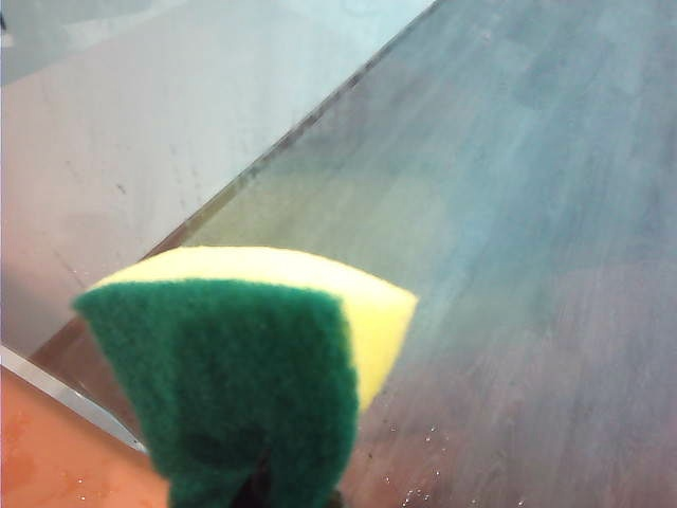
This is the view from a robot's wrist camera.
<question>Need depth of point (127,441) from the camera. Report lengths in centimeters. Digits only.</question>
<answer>28.2</answer>
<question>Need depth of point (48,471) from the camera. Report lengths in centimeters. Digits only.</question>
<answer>25.7</answer>
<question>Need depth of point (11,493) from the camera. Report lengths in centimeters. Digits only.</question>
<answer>24.8</answer>
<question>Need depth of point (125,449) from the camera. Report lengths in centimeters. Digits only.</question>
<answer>27.6</answer>
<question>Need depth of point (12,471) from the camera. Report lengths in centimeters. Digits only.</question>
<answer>25.4</answer>
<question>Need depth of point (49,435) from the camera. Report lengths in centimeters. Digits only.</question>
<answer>26.9</answer>
